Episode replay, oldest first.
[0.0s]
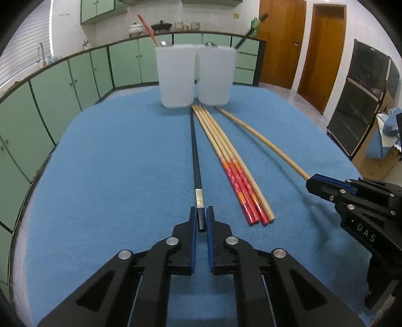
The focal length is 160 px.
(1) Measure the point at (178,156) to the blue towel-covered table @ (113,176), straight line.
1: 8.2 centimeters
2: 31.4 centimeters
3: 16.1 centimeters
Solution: 1
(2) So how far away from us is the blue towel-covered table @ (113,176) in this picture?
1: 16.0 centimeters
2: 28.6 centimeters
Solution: 1
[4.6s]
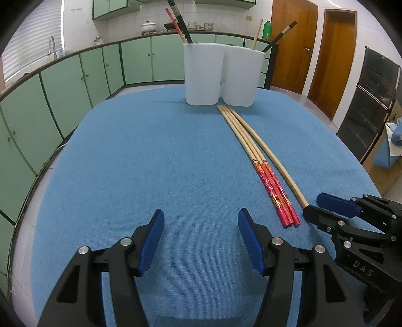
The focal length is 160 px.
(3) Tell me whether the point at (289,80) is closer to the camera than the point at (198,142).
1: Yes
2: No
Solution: 2
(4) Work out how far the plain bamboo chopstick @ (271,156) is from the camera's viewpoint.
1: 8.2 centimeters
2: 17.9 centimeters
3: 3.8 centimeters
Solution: 2
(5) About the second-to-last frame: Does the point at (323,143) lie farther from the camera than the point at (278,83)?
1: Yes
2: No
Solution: 2
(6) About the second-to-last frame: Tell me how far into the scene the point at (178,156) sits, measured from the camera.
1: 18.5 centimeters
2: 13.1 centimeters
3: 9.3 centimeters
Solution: 1
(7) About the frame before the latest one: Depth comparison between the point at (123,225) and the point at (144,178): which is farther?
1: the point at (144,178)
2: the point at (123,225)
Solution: 1
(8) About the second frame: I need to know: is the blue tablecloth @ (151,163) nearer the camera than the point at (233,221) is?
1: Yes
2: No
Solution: 2
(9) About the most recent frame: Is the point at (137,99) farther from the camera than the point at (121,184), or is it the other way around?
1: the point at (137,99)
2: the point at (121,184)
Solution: 1
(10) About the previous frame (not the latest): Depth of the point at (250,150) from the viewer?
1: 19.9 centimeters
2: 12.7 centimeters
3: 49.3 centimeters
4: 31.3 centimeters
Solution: 1
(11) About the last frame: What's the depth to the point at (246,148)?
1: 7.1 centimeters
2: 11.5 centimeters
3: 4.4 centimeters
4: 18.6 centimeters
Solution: 4
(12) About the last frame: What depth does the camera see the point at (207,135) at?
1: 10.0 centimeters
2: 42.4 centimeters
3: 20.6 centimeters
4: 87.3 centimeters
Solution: 3
